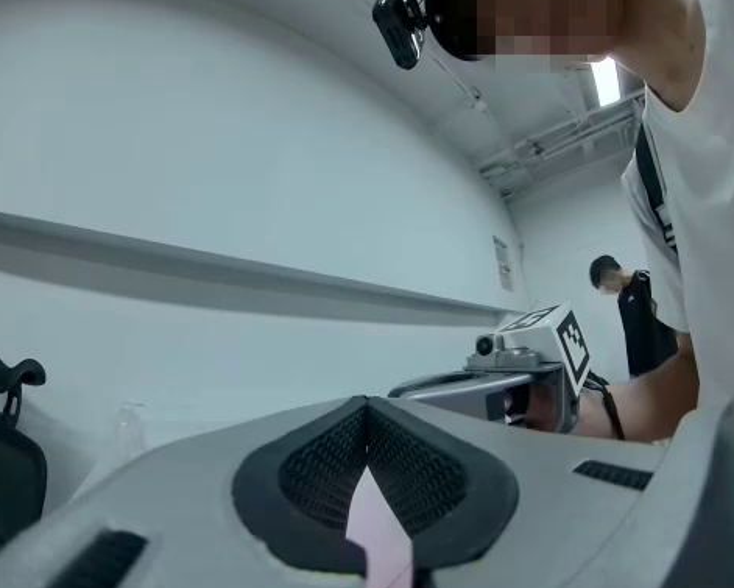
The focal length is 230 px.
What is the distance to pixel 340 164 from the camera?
1043 millimetres

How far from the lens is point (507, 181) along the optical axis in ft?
7.963

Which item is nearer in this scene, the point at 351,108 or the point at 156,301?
the point at 156,301

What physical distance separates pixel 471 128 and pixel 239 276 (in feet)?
7.720

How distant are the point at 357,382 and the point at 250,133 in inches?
46.58

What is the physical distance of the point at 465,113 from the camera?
158.4 cm

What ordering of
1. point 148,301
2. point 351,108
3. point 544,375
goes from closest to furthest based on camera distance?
point 544,375 < point 148,301 < point 351,108

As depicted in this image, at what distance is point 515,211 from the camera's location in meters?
2.676

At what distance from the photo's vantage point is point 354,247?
1010mm

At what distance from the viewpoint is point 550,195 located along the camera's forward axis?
91.41 inches

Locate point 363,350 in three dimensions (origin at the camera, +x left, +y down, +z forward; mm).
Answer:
(15, 275, 1138)

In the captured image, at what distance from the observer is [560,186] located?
7.300ft

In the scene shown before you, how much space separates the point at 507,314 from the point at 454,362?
104.7 cm

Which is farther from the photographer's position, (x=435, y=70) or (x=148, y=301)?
(x=435, y=70)

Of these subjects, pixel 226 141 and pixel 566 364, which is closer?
pixel 566 364

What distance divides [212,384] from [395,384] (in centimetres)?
87.4

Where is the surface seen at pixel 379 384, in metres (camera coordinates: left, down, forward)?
(-0.063, 0.462, 1.166)

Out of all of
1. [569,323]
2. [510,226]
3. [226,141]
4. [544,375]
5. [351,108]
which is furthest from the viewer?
[510,226]

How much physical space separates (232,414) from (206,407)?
0.318ft

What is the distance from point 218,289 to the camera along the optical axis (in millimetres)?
778

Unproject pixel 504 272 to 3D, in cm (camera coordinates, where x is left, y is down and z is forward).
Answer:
(-136.7, -20.8, 215.8)

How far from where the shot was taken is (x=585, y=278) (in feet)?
6.650

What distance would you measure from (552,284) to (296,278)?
108.66 inches
